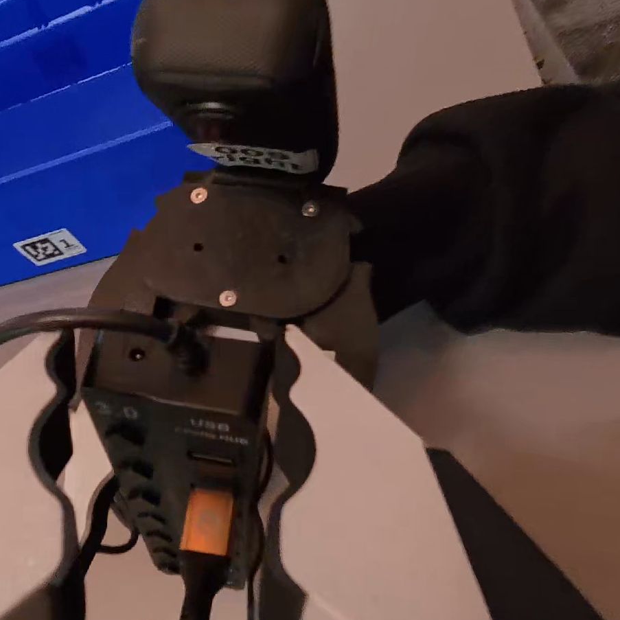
> depth of the spot at pixel <596, 233>
28.1 cm
> How far into the scene is the spot at pixel <410, 147>, counting from the camera?
28.0 cm
> please estimate depth for the spot at pixel <115, 147>
28.7 cm
> Measured from the camera, is the spot at pixel <134, 502> farther than the spot at pixel <575, 273>? Write 1 for yes and 0 for no.
0
